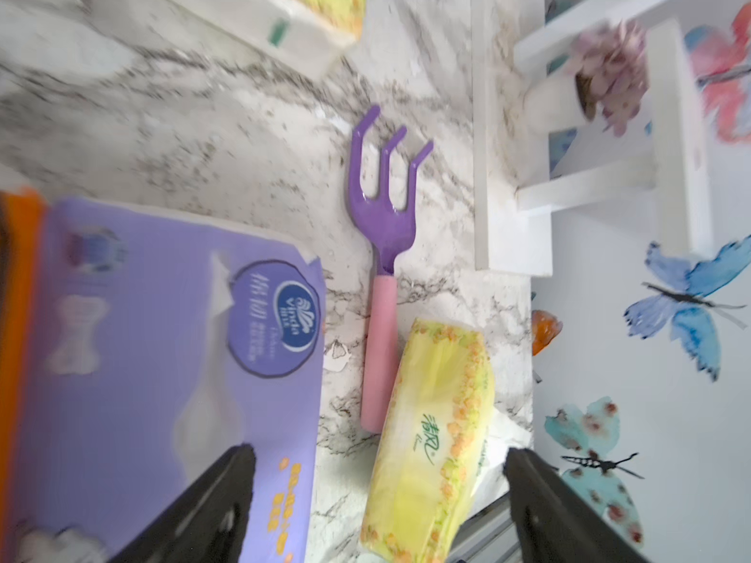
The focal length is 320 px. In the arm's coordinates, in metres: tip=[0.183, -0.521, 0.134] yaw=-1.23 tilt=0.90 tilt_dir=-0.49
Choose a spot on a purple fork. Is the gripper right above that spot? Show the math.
Purple fork: pixel (386, 225)
Where the gripper would land: (287, 417)
Offset right in the picture ≈ 0.105 m
Offset up in the picture ≈ 0.104 m
Picture right, in the arm's axes = (cos(yaw), sin(yaw)) = (cos(-1.23), sin(-1.23)) = (0.334, -0.942)
Picture up, in the arm's axes = (-sin(yaw), cos(yaw)) = (0.942, 0.334)
Move = offset right × picture right + offset up × picture up = 0.105 × (0.334, -0.942) + 0.104 × (0.942, 0.334) = (0.133, -0.064) m
New position = tip + move = (0.183, -0.521) + (0.133, -0.064) = (0.316, -0.585) m
Distance to move = √(0.133² + (-0.064)²) = 0.148 m
Lined up (within 0.02 m)? 0.148 ≥ 0.02, so no
